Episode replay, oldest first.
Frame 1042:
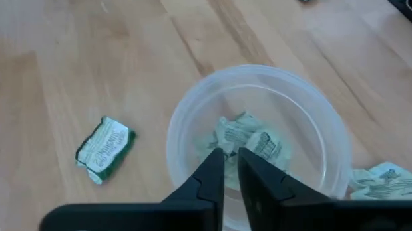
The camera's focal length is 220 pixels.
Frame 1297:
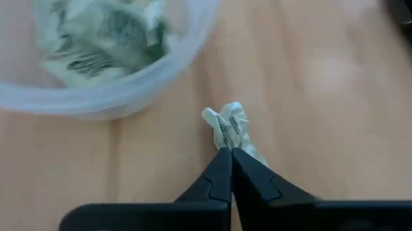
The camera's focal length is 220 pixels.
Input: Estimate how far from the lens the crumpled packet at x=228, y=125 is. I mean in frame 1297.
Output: 4.5 inches
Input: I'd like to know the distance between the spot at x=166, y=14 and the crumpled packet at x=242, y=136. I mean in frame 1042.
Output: 6.4 inches
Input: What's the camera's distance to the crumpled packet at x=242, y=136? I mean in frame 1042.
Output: 6.0 inches
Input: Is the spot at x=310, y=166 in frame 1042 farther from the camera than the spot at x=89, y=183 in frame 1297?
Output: Yes
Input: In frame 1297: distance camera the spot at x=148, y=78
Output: 2.7 inches
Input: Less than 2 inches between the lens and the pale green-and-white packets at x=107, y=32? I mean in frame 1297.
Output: No
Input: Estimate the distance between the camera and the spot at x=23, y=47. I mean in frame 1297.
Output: 4.7 inches
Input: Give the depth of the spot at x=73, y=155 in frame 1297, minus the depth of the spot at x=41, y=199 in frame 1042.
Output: -2.4 inches
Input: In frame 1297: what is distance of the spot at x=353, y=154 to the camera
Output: 5.0 inches
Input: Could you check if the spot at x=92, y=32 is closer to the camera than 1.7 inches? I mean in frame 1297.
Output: No
